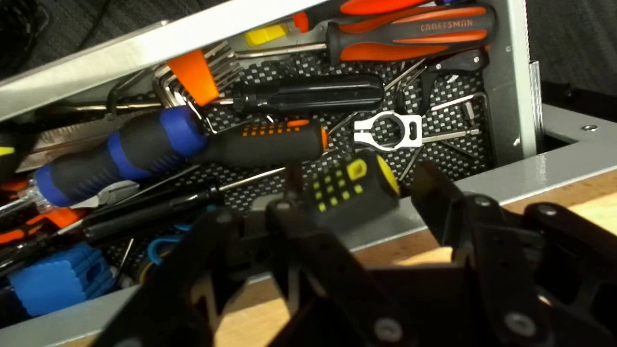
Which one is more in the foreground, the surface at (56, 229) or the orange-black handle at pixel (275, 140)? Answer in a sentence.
Comparing the surface at (56, 229) with the orange-black handle at pixel (275, 140), the nearer to the camera is the orange-black handle at pixel (275, 140).
